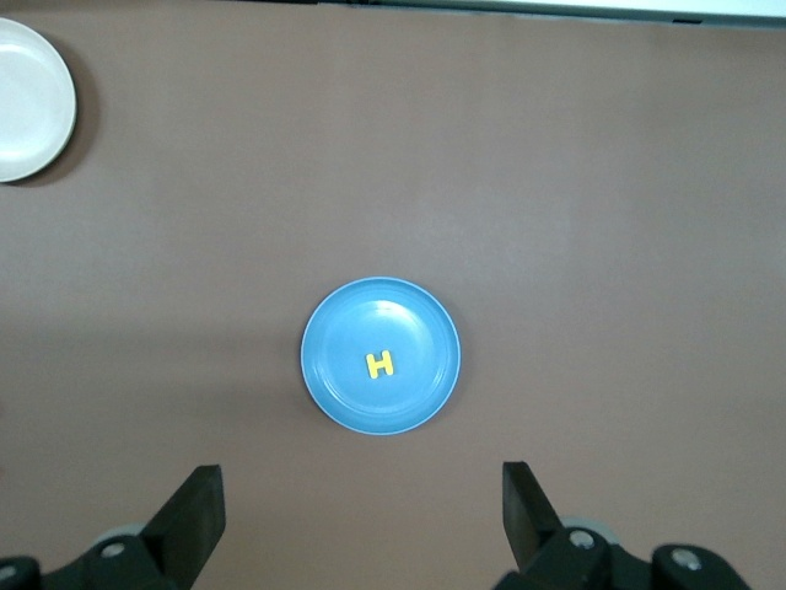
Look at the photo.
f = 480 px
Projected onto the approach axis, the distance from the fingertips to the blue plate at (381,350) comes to 0.44 m.
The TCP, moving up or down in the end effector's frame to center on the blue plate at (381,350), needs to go 0.06 m down.
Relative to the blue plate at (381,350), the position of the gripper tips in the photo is lower.
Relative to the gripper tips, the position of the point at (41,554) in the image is lower.
